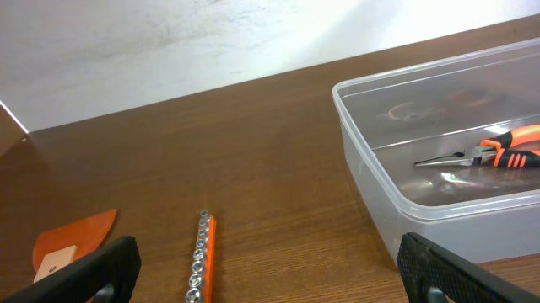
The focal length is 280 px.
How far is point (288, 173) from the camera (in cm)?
35.6
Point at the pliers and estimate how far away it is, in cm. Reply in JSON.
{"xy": [494, 151], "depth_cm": 29.2}
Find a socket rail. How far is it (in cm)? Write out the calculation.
Location: (202, 257)
Edge pixels: (192, 255), (214, 259)
Span in the image = sqrt((214 - 192)**2 + (259 - 255)**2) = 22 px
Real span ~ 2.1 cm
Depth = focal length * real span / span in the image = 280 * 2.1 / 22 = 26.7 cm
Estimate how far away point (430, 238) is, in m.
0.180
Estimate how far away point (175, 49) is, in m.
0.576
